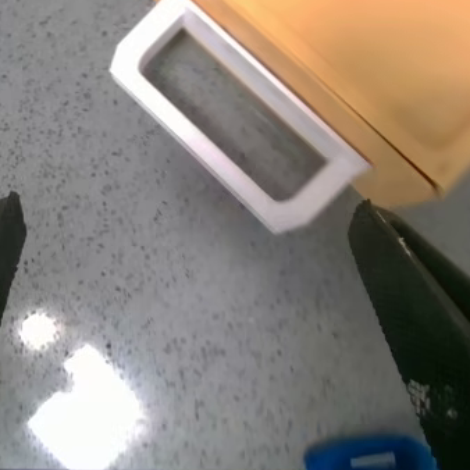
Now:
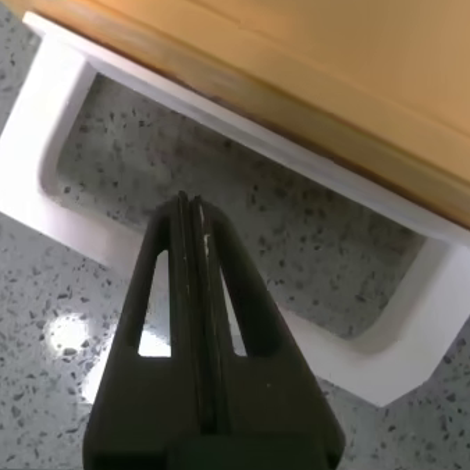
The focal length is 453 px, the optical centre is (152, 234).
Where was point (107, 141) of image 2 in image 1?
[171, 74]
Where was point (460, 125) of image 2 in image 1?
[336, 70]
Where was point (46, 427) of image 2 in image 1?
[75, 231]
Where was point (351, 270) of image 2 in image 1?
[286, 187]
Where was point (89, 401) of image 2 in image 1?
hidden
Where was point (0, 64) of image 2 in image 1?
[125, 14]
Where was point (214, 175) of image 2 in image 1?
[225, 111]
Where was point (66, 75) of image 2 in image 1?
[169, 17]
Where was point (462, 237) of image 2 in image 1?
[337, 145]
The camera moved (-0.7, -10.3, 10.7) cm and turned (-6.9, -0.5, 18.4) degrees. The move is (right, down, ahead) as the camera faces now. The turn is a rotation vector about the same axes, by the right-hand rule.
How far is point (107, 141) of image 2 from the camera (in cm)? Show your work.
Same point in image 1: (171, 74)
Lens distortion: small
With the camera's turn undone = (171, 74) rotated by (6.9, 0.5, -18.4) degrees = (113, 12)
Parallax in y = 12 - 141 = -129 px
Pixels from centre = 12 - 234 = -222 px
Depth = (focal length * move down - pixels from centre * move ahead) / parallax = (453 * (-10.3) - (-222) * 10.7) / (-129) = (-4665.9 - (-2375.4)) / (-129) = -2290.5 / (-129) = 17.8 cm
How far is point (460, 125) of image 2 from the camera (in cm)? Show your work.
Same point in image 1: (336, 70)
Lens distortion: too large to triangulate
Depth by eye ≈ 9.1 cm
